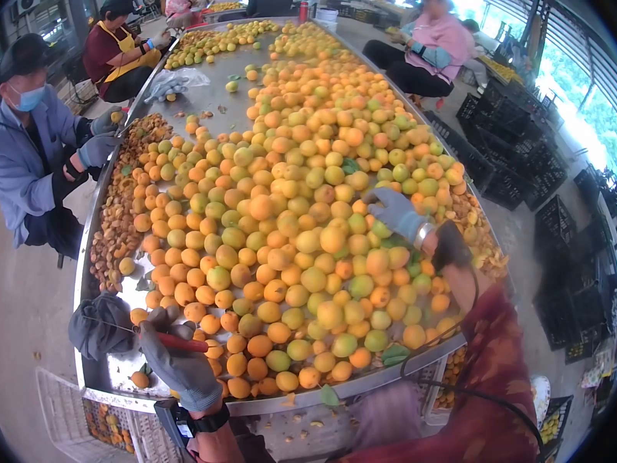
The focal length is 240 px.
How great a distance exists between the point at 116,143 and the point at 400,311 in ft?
2.726

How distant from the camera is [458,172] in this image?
51.5 centimetres

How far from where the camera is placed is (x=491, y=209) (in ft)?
3.871

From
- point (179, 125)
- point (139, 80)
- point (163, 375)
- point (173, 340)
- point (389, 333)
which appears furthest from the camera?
point (139, 80)

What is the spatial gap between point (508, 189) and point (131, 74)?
2337 mm

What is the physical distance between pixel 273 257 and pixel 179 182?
0.976ft

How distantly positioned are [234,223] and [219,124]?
398 millimetres

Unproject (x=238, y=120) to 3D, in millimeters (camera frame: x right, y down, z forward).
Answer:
(-223, -358, 685)

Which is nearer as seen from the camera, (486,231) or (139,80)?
(486,231)

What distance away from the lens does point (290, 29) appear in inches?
45.97

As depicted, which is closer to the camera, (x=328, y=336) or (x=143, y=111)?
(x=328, y=336)

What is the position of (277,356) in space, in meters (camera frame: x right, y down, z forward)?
(-0.048, 0.206, 0.350)

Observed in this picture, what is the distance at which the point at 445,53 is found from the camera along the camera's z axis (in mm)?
871

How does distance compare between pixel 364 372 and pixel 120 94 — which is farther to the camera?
pixel 120 94

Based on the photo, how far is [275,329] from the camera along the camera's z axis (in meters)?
0.370

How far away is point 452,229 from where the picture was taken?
0.995ft

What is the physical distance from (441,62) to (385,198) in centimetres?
113.1

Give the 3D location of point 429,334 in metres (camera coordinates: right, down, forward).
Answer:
(0.238, 0.201, 0.387)

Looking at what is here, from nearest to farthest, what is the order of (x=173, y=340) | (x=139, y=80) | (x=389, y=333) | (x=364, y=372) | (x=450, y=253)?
(x=173, y=340)
(x=450, y=253)
(x=364, y=372)
(x=389, y=333)
(x=139, y=80)

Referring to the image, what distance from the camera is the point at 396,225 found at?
1.312 feet

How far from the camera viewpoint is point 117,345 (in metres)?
0.316

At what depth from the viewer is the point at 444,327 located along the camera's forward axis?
0.403m

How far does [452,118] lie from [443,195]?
5.407ft
